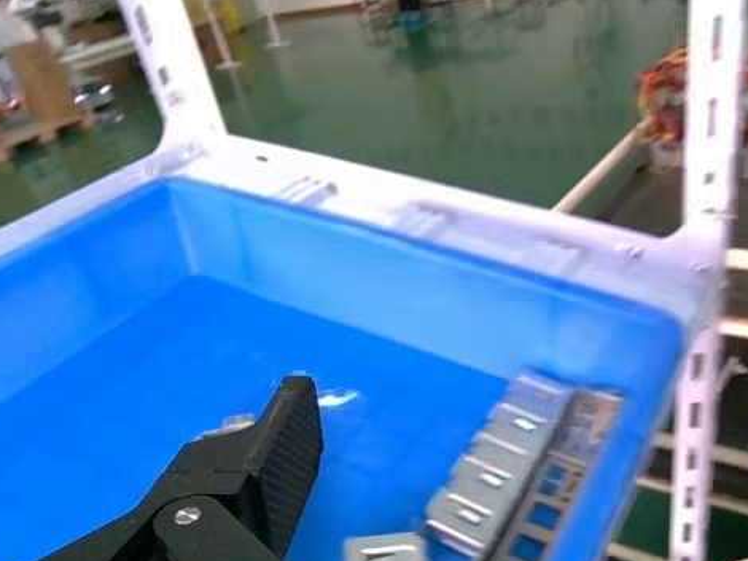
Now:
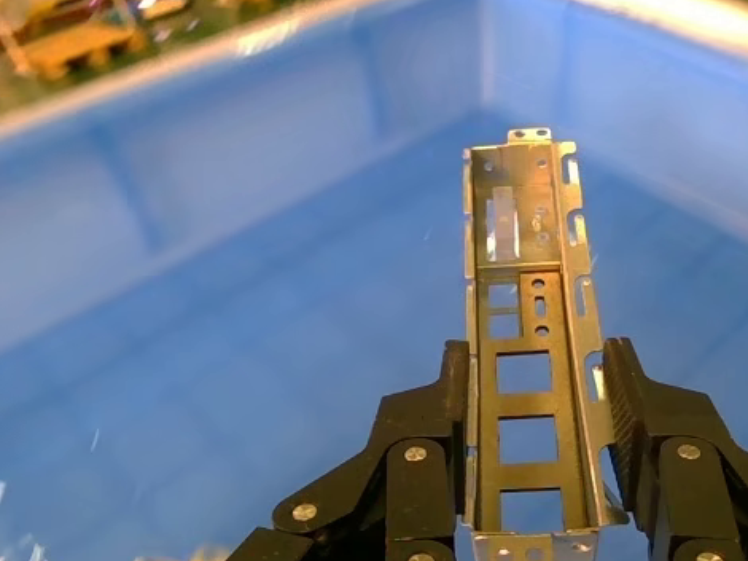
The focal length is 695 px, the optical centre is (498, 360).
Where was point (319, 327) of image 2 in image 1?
[66, 471]
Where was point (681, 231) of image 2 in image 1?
[345, 345]
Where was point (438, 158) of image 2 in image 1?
[154, 327]
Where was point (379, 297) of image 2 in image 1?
[115, 438]
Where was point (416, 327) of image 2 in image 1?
[146, 454]
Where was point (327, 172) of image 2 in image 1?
[61, 351]
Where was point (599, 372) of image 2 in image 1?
hidden
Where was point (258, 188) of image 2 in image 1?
[1, 374]
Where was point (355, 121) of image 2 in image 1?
[80, 308]
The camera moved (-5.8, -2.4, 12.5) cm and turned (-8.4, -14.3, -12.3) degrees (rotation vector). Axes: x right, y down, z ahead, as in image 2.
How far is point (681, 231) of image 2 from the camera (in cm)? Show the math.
Same point in image 1: (345, 345)
Lens distortion: small
Without the rotation = (345, 345) rotated by (8.4, 14.3, 12.3) degrees = (536, 230)
Parallax in x = 536 - 681 = -145 px
Pixels from centre = 536 - 498 = 38 px
Depth = (focal length * move right - pixels from centre * move ahead) / parallax = (695 * (-5.8) - 38 * 12.5) / (-145) = (-4031 - 475) / (-145) = -4506 / (-145) = 31.1 cm
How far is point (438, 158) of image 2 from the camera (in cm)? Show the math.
Same point in image 1: (154, 327)
Lens distortion: small
Without the rotation = (154, 327) rotated by (8.4, 14.3, 12.3) degrees = (368, 180)
Parallax in x = 368 - 438 = -70 px
Pixels from centre = 368 - 498 = -130 px
Depth = (focal length * move right - pixels from centre * move ahead) / parallax = (695 * (-5.8) - (-130) * 12.5) / (-70) = (-4031 - (-1625)) / (-70) = -2406 / (-70) = 34.4 cm
